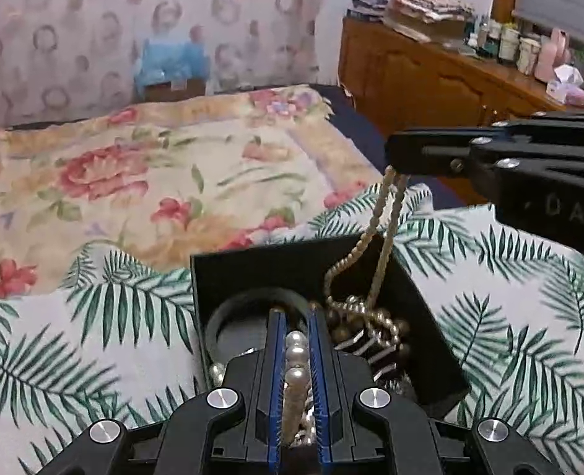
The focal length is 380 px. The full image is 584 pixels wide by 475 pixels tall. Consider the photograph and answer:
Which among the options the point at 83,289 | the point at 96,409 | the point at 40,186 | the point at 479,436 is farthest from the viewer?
the point at 40,186

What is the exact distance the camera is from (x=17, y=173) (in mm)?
895

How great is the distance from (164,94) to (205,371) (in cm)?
171.8

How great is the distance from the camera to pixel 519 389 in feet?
0.737

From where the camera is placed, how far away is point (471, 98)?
4.292 feet

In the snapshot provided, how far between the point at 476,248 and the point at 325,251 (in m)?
0.179

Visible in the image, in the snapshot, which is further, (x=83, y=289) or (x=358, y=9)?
(x=358, y=9)

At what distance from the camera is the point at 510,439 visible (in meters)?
0.062

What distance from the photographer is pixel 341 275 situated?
0.265 meters

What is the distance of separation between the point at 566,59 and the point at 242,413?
1626mm

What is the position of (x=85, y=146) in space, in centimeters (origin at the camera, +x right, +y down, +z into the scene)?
(-63.8, -27.6, 102.7)

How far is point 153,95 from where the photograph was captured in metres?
1.625

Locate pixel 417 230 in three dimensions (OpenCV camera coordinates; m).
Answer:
(0.119, -0.006, 0.348)

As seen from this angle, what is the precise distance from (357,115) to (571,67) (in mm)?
839

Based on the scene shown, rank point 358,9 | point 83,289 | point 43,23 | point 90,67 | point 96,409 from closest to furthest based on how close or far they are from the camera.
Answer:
point 96,409 < point 83,289 < point 43,23 < point 90,67 < point 358,9

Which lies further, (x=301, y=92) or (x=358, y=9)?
(x=358, y=9)

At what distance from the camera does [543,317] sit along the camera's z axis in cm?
27.6

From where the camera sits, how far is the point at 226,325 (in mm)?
253

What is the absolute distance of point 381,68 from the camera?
69.98 inches

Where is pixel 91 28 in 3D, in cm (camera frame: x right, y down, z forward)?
(-98.5, -100.8, 146.9)

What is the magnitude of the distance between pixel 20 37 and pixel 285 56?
1.429m

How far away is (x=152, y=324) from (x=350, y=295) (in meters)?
0.144

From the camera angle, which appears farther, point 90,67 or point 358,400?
point 90,67
